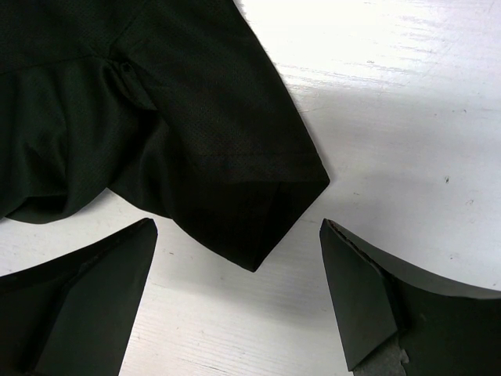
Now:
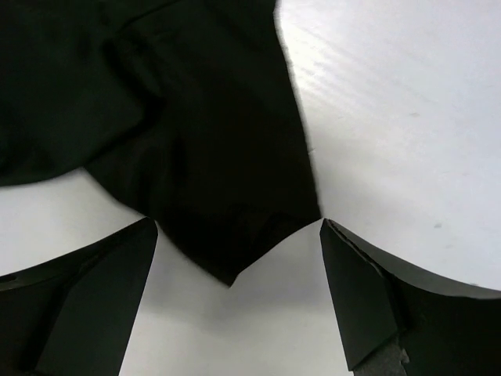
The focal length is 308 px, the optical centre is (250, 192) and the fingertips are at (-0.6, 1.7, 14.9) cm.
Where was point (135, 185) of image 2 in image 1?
[147, 191]
